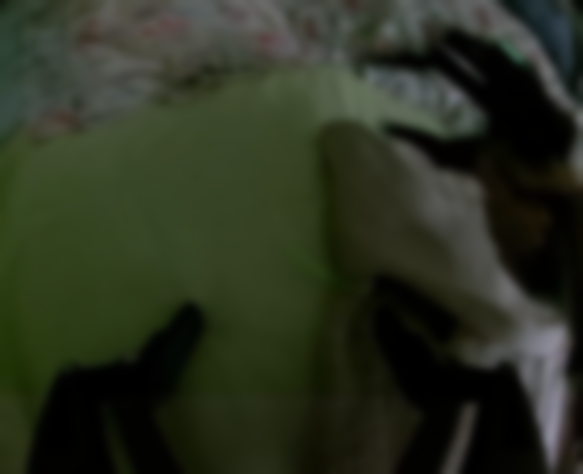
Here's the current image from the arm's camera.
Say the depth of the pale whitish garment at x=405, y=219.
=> 5.8 in.
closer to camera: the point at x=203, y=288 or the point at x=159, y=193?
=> The point at x=203, y=288.
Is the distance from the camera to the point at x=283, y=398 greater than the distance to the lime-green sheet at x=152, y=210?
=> No.
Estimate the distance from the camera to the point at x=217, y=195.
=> 6.1 in.
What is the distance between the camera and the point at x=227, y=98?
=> 9.2 in.
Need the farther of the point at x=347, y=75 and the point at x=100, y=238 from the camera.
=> The point at x=347, y=75.
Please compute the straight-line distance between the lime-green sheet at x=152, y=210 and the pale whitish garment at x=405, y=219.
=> 6.3 in.
